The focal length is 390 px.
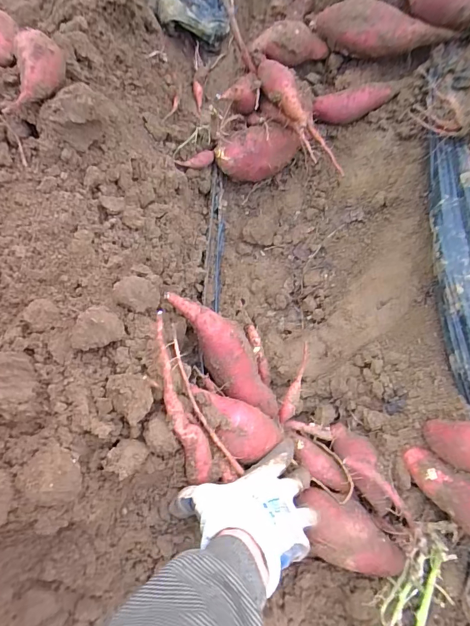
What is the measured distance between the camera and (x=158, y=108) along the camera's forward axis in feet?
2.005

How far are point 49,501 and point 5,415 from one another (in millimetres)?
96

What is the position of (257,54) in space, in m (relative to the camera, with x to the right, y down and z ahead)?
(0.038, -0.433, 0.655)

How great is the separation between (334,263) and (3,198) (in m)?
0.473

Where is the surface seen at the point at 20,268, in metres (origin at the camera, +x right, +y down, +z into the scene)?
(-0.235, -0.049, 0.429)

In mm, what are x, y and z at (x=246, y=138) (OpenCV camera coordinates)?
(18, -274, 616)

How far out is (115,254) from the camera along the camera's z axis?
1.536 feet

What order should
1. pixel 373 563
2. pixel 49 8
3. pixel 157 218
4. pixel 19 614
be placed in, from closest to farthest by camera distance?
pixel 19 614, pixel 373 563, pixel 157 218, pixel 49 8

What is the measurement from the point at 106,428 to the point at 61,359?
90mm

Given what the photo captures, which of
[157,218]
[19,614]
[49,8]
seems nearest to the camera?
[19,614]

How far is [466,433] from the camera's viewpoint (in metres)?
0.412

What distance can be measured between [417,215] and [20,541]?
0.654 m

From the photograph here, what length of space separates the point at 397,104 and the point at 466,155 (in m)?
0.180

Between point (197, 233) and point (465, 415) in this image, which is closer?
point (465, 415)

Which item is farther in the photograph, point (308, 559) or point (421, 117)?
point (421, 117)

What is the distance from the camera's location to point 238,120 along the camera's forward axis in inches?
25.13

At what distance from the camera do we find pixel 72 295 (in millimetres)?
433

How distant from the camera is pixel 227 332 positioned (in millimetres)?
468

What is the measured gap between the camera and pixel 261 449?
429mm

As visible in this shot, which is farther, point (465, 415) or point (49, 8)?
point (49, 8)

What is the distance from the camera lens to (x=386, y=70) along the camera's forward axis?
2.269 ft

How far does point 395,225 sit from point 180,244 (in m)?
0.340

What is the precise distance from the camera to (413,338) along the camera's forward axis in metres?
0.542
